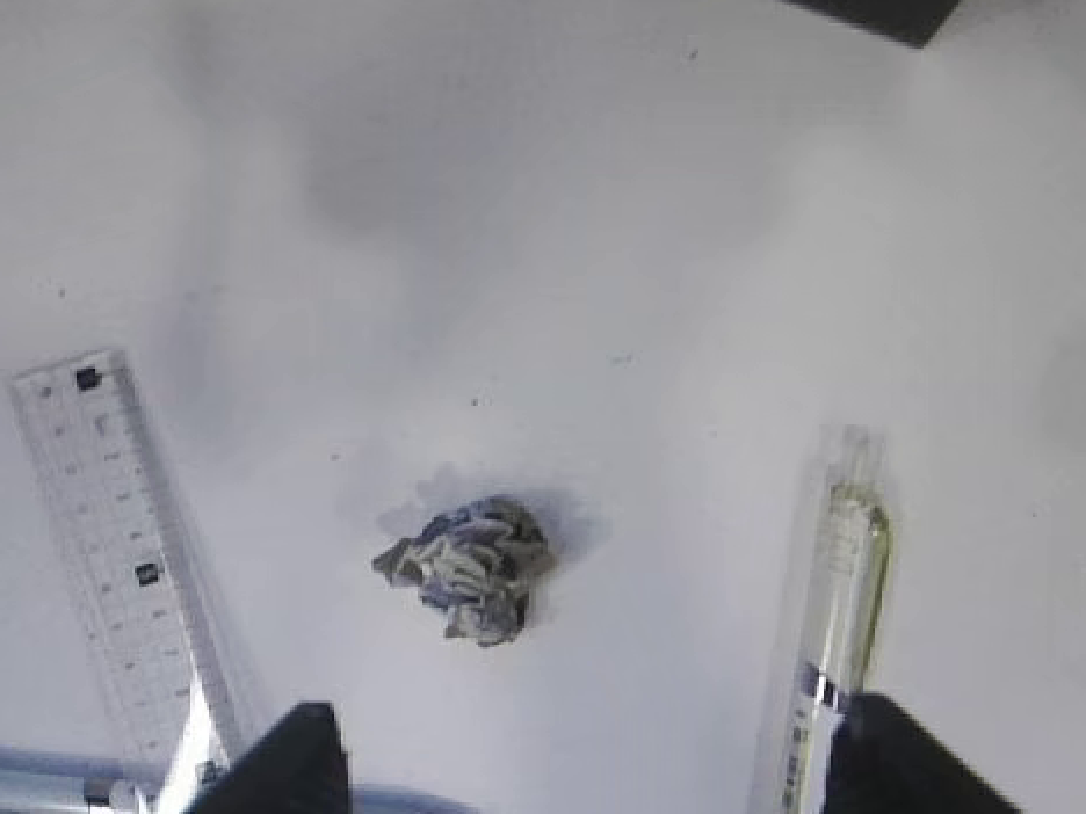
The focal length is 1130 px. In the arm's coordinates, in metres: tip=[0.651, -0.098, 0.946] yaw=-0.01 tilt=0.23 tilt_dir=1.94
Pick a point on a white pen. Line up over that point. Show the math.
White pen: pixel (852, 541)
Where the gripper would land: (625, 463)
Offset right in the picture ≈ 0.052 m
Offset up in the picture ≈ -0.015 m
Picture right, in the arm's axes = (cos(yaw), sin(yaw)) = (cos(-0.01), sin(-0.01)) = (1.000, -0.010)
Picture up, in the arm's axes = (-sin(yaw), cos(yaw)) = (0.010, 1.000)
Move = offset right × picture right + offset up × picture up = 0.052 × (1.000, -0.010) + (-0.015) × (0.010, 1.000) = (0.052, -0.016) m
New position = tip + move = (0.651, -0.098) + (0.052, -0.016) = (0.703, -0.114) m
Length of the move = √(0.052² + (-0.016)²) = 0.054 m
Lined up before moving (within 0.02 m)? 0.054 ≥ 0.02, so no
